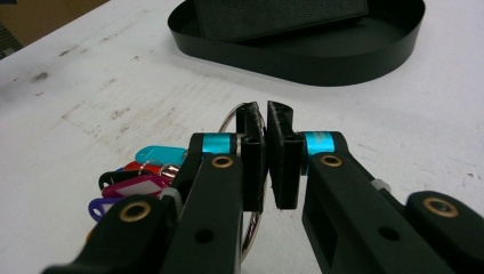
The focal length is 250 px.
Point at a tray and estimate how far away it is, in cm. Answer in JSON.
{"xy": [305, 62], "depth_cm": 20.8}
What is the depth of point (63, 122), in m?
0.272
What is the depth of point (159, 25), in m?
0.398
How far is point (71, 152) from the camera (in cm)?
23.5
